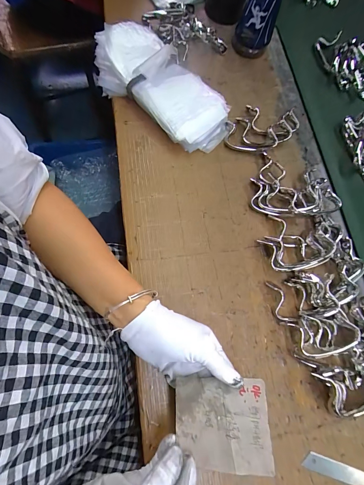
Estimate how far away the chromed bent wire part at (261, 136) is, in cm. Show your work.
Opposite edges: (228, 122), (298, 128)
True size ≈ 12.3 cm
Size in the image = sqrt((298 - 228)^2 + (128 - 122)^2) = 70 px
Focal length ≈ 260 px
Depth = focal length * true size / size in the image = 260 * 12.3 / 70 = 45.7 cm
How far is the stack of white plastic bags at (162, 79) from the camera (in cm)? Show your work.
Opposite edges: (95, 40), (229, 130)
True size ≈ 27.3 cm
Size in the image = sqrt((229 - 95)^2 + (130 - 40)^2) = 161 px
Depth = focal length * true size / size in the image = 260 * 27.3 / 161 = 44.1 cm
